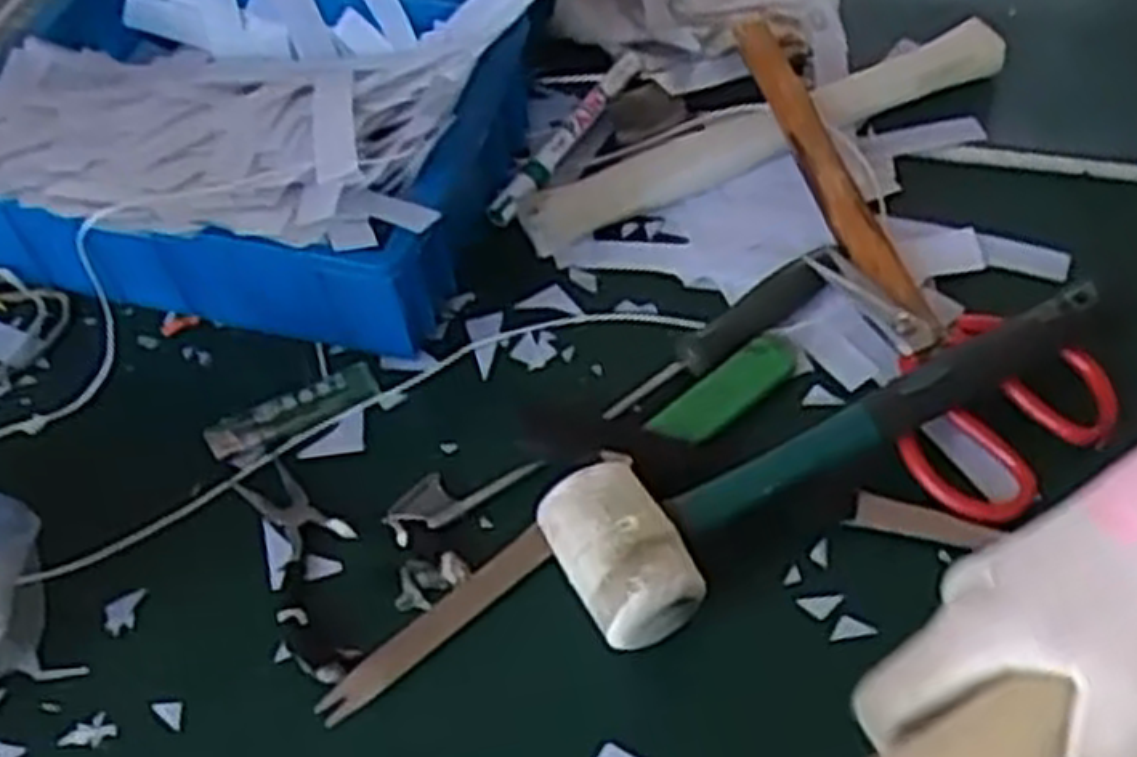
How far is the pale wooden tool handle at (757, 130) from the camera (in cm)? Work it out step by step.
Opposite edges: (526, 232), (1003, 38)
True size ≈ 29.2 cm
Size in pixels = √((1003 - 526)² + (232 - 38)²) = 515 px
Focal length ≈ 1230 px
Distance from the camera = focal length · true size / size in pixels = 1230 · 29.2 / 515 = 69.7 cm
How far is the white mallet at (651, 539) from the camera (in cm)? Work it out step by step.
Opposite edges: (586, 614), (1089, 283)
True size ≈ 27.0 cm
Size in pixels = √((1089 - 586)² + (614 - 283)²) = 602 px
Distance from the camera = focal length · true size / size in pixels = 1230 · 27.0 / 602 = 55.2 cm
